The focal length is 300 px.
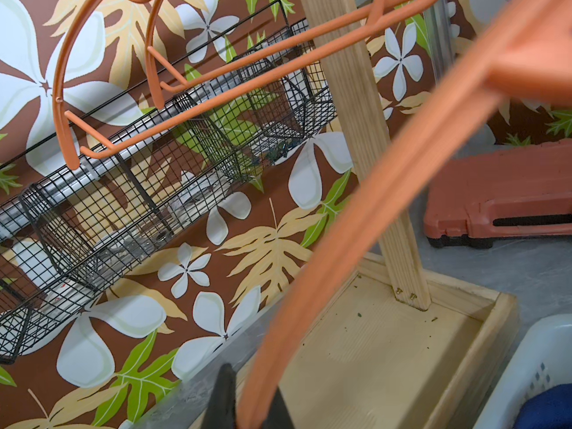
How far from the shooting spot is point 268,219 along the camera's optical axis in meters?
0.594

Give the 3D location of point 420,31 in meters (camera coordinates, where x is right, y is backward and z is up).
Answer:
(0.286, -0.704, 0.376)

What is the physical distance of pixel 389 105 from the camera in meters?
0.704

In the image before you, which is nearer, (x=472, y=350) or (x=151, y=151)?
(x=472, y=350)

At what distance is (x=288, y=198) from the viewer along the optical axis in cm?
60.8

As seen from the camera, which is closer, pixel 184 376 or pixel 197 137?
pixel 197 137

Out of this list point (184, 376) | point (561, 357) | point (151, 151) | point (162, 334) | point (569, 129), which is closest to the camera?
point (561, 357)

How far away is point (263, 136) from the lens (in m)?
0.538

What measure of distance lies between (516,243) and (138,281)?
23.62 inches

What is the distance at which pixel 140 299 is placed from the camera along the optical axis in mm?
484

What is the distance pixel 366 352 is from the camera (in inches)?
17.46

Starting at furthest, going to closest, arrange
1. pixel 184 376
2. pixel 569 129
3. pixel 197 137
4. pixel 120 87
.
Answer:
pixel 569 129 → pixel 184 376 → pixel 197 137 → pixel 120 87

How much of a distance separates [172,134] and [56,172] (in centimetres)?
17.3

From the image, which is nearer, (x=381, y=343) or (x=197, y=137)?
(x=381, y=343)

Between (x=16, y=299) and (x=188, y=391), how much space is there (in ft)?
1.018

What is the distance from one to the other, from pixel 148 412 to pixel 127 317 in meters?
0.184

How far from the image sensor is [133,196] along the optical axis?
442 mm

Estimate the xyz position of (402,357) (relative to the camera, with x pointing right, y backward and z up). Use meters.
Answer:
(0.151, -0.423, -0.179)

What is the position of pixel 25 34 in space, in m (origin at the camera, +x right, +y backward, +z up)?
(-0.326, -0.326, 0.211)

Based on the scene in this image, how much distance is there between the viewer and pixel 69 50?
22.7 centimetres

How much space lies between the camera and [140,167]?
0.437 meters

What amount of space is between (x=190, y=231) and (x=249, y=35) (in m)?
0.326

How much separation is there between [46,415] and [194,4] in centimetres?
66.3
